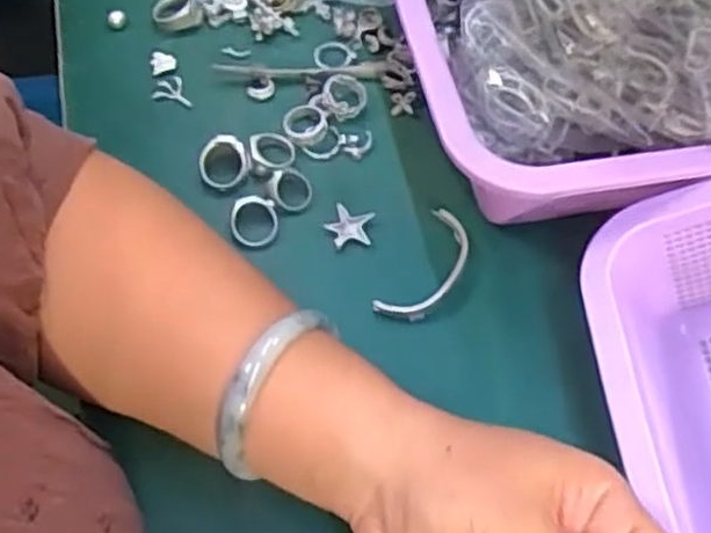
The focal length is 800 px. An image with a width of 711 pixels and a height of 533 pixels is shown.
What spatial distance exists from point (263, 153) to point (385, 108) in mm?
74

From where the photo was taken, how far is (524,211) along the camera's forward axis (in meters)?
0.38

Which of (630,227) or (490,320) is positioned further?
(490,320)

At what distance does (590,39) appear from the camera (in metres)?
0.32

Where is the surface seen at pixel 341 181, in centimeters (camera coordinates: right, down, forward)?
(-0.7, -4.4, 41.1)

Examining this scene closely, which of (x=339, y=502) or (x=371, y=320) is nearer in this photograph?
(x=339, y=502)

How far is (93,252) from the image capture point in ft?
0.98

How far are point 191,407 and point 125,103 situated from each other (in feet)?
0.65

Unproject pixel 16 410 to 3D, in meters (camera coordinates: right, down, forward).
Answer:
(-0.107, 0.045, 0.251)

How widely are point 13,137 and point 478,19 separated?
8.27 inches

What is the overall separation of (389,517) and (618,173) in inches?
6.47

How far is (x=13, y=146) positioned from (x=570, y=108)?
22.7 cm

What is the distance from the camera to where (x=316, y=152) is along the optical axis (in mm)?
416

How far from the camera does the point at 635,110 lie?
1.124 feet

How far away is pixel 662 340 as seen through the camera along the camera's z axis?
36.2 cm

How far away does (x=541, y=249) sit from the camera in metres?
0.41

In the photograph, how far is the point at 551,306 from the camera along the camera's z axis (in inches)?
15.45

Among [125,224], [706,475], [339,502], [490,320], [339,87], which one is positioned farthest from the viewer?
[339,87]

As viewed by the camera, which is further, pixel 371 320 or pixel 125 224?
pixel 371 320

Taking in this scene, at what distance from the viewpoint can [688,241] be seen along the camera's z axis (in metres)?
0.34

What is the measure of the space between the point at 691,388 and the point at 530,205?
10.8 cm

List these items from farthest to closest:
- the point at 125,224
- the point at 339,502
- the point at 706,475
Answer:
the point at 706,475 → the point at 125,224 → the point at 339,502

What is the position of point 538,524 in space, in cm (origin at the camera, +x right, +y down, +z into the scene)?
(5.4, 7.6, 23.6)
